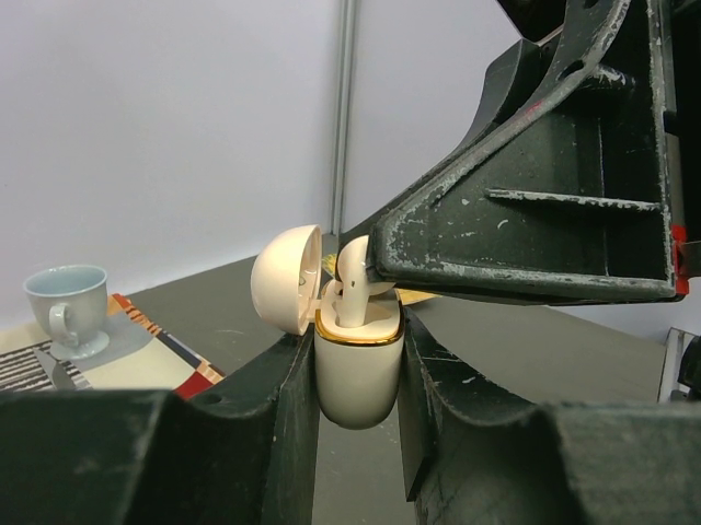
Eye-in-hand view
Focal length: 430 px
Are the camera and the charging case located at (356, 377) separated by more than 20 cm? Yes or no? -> no
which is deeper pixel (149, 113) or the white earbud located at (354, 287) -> pixel (149, 113)
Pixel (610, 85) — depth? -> 12.1 cm
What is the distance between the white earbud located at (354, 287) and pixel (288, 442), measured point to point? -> 4.1 cm
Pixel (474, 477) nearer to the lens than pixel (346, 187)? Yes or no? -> yes
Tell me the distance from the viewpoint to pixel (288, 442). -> 7.2 cm
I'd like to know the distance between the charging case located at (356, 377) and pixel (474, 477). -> 5.0 cm
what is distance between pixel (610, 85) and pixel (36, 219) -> 68.8 cm
